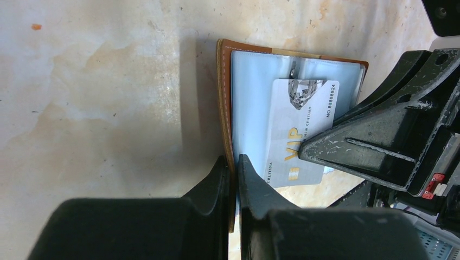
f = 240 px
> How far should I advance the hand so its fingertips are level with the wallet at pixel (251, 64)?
roughly 0.031 m
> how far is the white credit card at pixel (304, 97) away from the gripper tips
roughly 0.067 m
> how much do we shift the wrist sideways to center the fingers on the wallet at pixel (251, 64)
right 0.010 m
